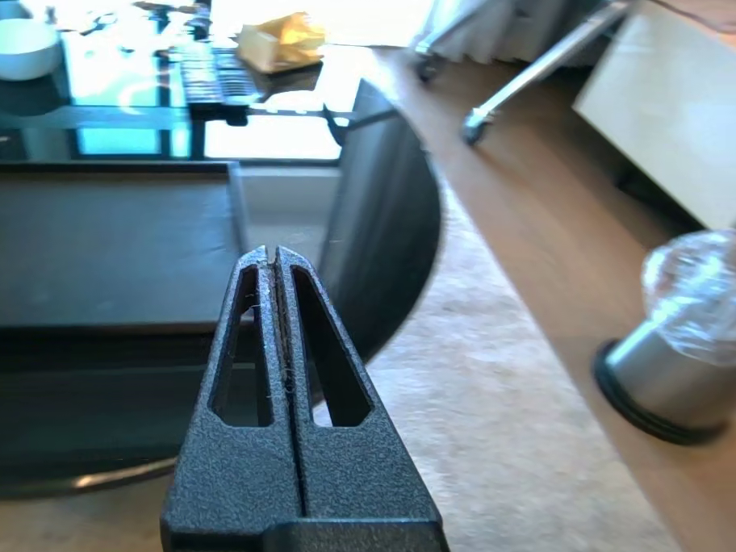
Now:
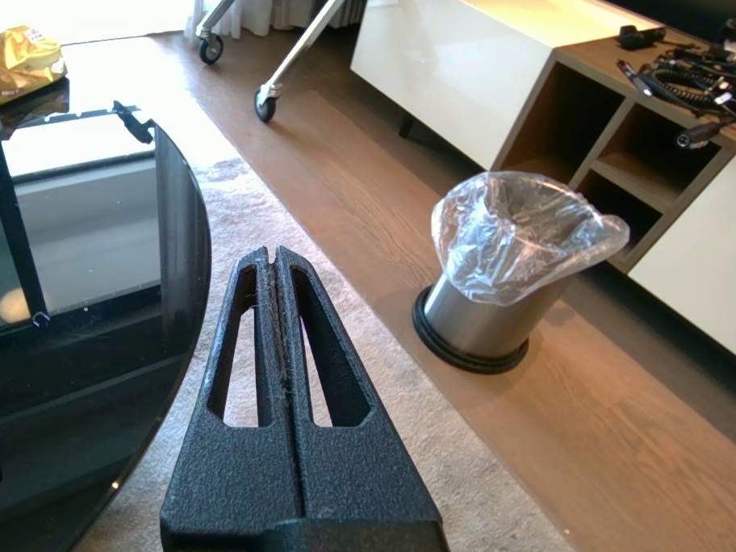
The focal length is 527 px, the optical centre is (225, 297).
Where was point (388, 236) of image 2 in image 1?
[581, 280]
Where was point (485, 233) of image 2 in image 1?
[713, 288]
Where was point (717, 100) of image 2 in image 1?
out of view
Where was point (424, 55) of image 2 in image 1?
[670, 104]
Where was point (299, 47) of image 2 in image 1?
[527, 79]
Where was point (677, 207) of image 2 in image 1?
out of view
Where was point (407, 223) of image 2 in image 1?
[605, 272]
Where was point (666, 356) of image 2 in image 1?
out of view
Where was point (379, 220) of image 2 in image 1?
[574, 263]
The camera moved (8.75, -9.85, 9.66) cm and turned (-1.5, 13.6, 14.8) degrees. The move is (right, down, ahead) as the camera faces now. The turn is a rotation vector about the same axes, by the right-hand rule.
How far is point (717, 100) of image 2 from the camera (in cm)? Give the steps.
Match in image 1: out of view, so can't triangulate
Depth ≈ 87.7 cm
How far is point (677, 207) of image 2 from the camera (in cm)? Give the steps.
Match in image 1: out of view, so can't triangulate
Depth ≈ 95.3 cm
